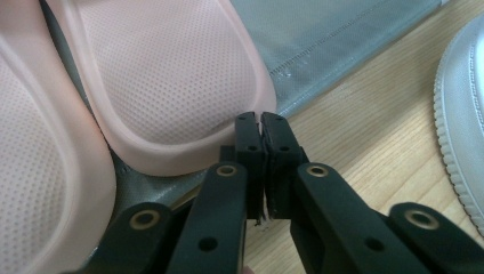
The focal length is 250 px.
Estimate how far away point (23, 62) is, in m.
0.11
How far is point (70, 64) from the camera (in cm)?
14.3
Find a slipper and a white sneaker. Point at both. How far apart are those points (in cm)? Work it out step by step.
Slipper: pixel (174, 73), depth ≈ 11.3 cm
White sneaker: pixel (459, 82), depth ≈ 13.2 cm
Difference in the image plane ≈ 14.8 cm
Depth difference = 13.2 - 11.3 = 1.9 cm
Distance = sqrt(difference in the image plane^2 + depth difference^2) = sqrt(14.8^2 + 1.9^2) = 14.9 cm
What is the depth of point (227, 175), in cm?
7.1
